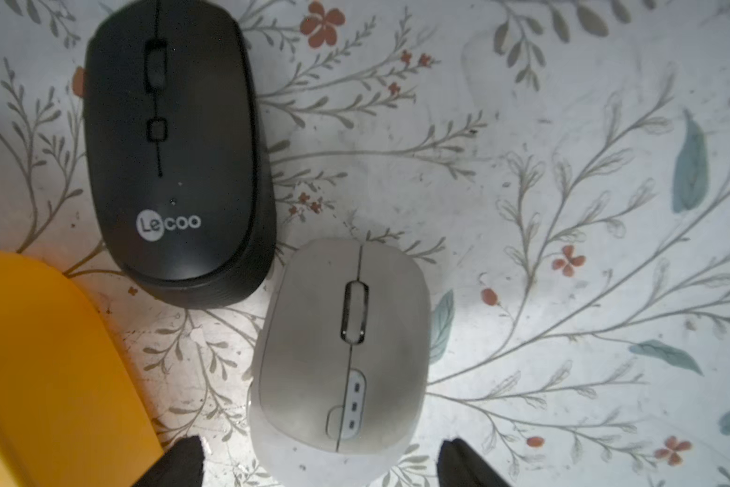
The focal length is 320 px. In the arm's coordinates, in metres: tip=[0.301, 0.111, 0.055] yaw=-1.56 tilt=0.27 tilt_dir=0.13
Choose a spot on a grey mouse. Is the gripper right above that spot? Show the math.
Grey mouse: pixel (343, 359)
Spot straight below the gripper: (327, 426)
Gap right in the picture ~ 0.005 m
Gap up in the picture ~ 0.022 m
Picture right, in the arm's axes = (cos(yaw), sin(yaw)) = (cos(-1.56), sin(-1.56)) = (0.011, -1.000)
Picture up, in the arm's axes = (-sin(yaw), cos(yaw)) = (1.000, 0.011)
Move = gap right * picture right + gap up * picture up = 0.005 * (0.011, -1.000) + 0.022 * (1.000, 0.011) = (0.022, -0.005) m
Target = tip + move = (0.301, 0.111) + (0.022, -0.005) = (0.323, 0.106) m
Length of the move = sqrt(0.022**2 + (-0.005)**2) = 0.023 m
Lined up (within 0.02 m)? 0.023 >= 0.02, so no
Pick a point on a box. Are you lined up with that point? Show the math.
Box: pixel (10, 340)
Spot straight below the gripper: (327, 426)
Gap right in the picture ~ -0.096 m
Gap up in the picture ~ 0.032 m
Picture right, in the arm's axes = (cos(yaw), sin(yaw)) = (cos(-1.56), sin(-1.56)) = (0.011, -1.000)
Picture up, in the arm's axes = (-sin(yaw), cos(yaw)) = (1.000, 0.011)
Move = gap right * picture right + gap up * picture up = -0.096 * (0.011, -1.000) + 0.032 * (1.000, 0.011) = (0.031, 0.096) m
Target = tip + move = (0.301, 0.111) + (0.031, 0.096) = (0.332, 0.207) m
Length of the move = sqrt(0.031**2 + 0.096**2) = 0.101 m
Lined up (within 0.02 m)? 0.101 >= 0.02, so no
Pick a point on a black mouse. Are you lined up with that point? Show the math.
Black mouse: pixel (174, 146)
Spot straight below the gripper: (327, 426)
Gap right in the picture ~ -0.052 m
Gap up in the picture ~ 0.088 m
Picture right, in the arm's axes = (cos(yaw), sin(yaw)) = (cos(-1.56), sin(-1.56)) = (0.011, -1.000)
Picture up, in the arm's axes = (-sin(yaw), cos(yaw)) = (1.000, 0.011)
Move = gap right * picture right + gap up * picture up = -0.052 * (0.011, -1.000) + 0.088 * (1.000, 0.011) = (0.087, 0.053) m
Target = tip + move = (0.301, 0.111) + (0.087, 0.053) = (0.388, 0.164) m
Length of the move = sqrt(0.087**2 + 0.053**2) = 0.102 m
Lined up (within 0.02 m)? 0.102 >= 0.02, so no
